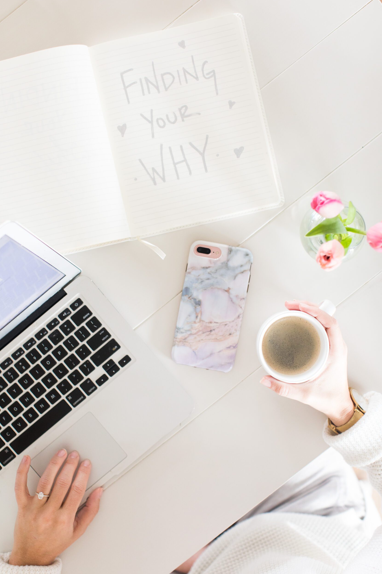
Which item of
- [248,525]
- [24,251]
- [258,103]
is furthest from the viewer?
[248,525]

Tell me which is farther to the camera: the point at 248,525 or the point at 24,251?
the point at 248,525

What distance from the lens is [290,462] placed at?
1.89 feet

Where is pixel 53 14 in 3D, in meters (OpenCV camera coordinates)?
(-0.23, -0.47, 0.63)

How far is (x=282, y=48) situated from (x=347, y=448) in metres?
0.65

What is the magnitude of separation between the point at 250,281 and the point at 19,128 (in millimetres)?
452

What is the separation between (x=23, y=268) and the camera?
0.52 m

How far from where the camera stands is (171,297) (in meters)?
0.61

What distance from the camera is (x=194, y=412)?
1.94ft

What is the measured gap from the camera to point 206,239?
61 cm

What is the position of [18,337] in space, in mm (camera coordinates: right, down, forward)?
(-275, 80, 586)

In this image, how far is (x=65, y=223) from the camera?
0.60 metres

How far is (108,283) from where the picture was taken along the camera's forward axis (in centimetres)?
61

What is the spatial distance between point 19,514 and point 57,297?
1.12 ft

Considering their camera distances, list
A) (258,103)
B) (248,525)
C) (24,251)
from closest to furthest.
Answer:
(24,251) → (258,103) → (248,525)

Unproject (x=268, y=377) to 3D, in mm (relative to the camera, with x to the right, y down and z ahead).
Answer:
(110, 128, 520)

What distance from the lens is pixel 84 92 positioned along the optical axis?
1.96 feet

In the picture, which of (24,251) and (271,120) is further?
(271,120)

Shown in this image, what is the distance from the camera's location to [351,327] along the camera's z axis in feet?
1.94

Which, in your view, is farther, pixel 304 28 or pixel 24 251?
pixel 304 28

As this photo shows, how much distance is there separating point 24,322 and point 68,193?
217 millimetres

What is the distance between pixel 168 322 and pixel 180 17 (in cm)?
51

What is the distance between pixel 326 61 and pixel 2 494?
0.88 metres
